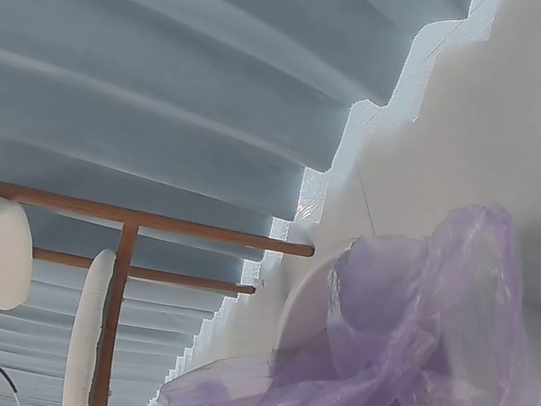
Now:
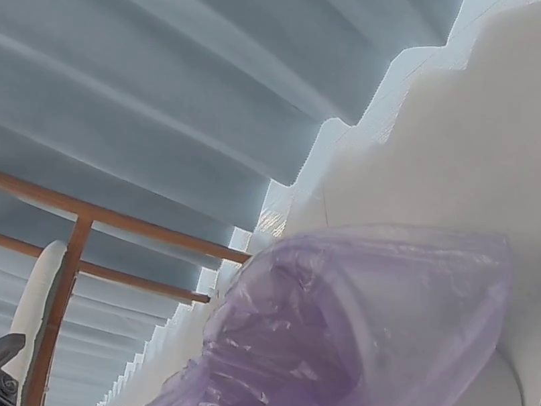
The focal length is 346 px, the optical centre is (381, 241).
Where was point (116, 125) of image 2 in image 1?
[149, 132]
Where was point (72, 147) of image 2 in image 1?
[107, 159]
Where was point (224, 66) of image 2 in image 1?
[248, 62]
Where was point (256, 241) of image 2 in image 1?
[296, 229]
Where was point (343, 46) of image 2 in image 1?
[365, 29]
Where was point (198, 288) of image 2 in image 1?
[242, 280]
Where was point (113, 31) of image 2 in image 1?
[135, 41]
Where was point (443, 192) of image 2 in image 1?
[481, 166]
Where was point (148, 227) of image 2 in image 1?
[192, 226]
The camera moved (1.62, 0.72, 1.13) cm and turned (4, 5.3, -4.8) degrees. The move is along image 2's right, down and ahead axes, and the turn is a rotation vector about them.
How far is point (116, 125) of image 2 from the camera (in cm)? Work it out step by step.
Match in image 1: (149, 132)
Lens distortion: too large to triangulate
Depth by eye ≈ 54.7 cm
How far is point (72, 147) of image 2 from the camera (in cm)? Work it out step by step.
Match in image 1: (107, 159)
Lens distortion: too large to triangulate
Depth by eye ≈ 51.1 cm
